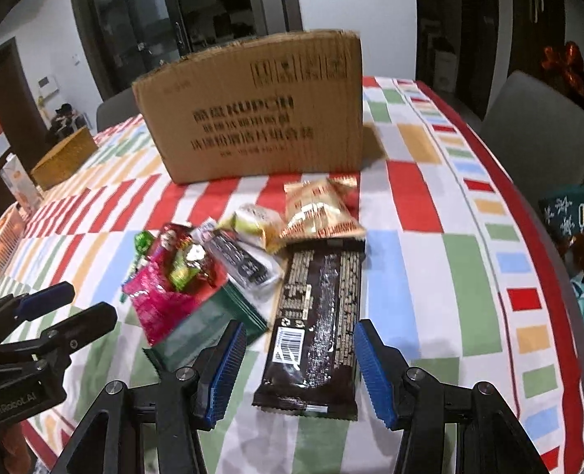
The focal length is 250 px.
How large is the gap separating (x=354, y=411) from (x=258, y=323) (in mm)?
87

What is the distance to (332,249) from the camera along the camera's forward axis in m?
0.188

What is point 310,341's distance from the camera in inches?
5.71

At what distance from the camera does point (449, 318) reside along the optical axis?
5.94 inches

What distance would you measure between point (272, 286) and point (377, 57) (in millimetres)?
1408

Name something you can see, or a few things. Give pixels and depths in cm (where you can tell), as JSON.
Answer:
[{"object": "carton", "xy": [20, 187]}, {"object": "cardboard box", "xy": [255, 113], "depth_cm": 22.3}, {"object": "pink packet", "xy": [160, 303], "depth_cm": 16.6}, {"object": "orange biscuit bag", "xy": [317, 212], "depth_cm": 18.6}, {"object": "long brown chocolate bar", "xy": [317, 323], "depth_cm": 15.2}, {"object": "dark green packet", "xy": [206, 327], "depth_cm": 16.7}]

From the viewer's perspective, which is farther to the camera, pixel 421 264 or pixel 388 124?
pixel 388 124

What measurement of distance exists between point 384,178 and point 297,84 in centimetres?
13.6

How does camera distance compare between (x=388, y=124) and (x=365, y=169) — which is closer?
(x=365, y=169)

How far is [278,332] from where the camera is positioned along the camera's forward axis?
0.152 m

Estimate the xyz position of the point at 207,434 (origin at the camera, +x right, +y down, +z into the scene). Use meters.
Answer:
(-0.057, 0.126, 0.121)

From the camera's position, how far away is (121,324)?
185mm

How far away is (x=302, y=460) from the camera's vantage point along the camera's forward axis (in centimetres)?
10.6

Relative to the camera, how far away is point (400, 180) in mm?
255

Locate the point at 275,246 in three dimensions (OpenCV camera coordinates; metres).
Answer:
(-0.013, 0.007, 0.191)

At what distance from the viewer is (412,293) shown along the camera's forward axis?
0.169 m

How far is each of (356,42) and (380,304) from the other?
0.691 feet

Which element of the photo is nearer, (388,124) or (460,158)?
(460,158)
